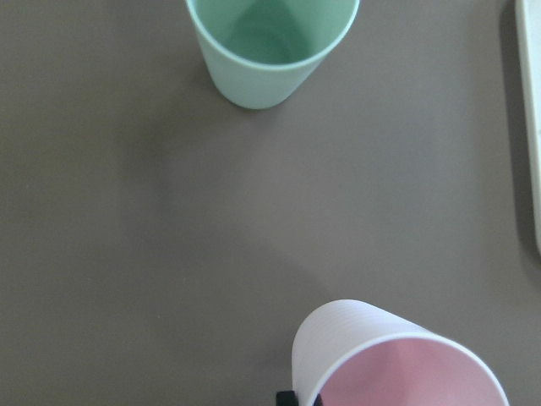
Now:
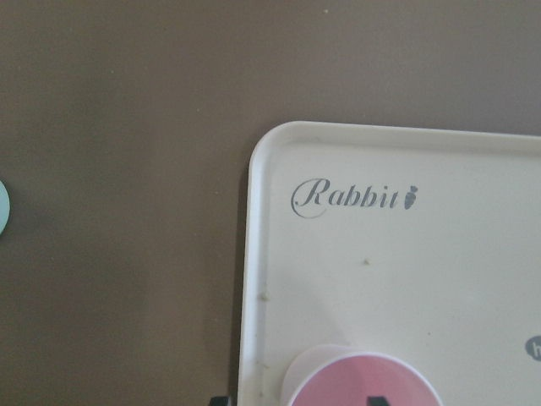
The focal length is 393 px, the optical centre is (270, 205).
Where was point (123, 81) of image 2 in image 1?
out of view
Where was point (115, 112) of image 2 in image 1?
out of view
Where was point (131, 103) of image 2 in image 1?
out of view
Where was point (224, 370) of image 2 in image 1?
[511, 200]
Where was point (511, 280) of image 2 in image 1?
out of view
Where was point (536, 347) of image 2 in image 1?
out of view
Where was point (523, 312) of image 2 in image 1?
out of view
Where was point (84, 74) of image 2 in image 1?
out of view
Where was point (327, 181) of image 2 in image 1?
out of view
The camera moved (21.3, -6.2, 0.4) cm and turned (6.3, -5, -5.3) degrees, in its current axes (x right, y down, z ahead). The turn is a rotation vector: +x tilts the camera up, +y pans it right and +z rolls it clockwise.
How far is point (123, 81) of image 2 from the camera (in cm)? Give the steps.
In image 1: out of view, so can't triangulate
Depth by eye ≈ 27.4 cm
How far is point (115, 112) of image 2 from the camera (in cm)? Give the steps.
In image 1: out of view, so can't triangulate
Depth by eye ≈ 27.0 cm
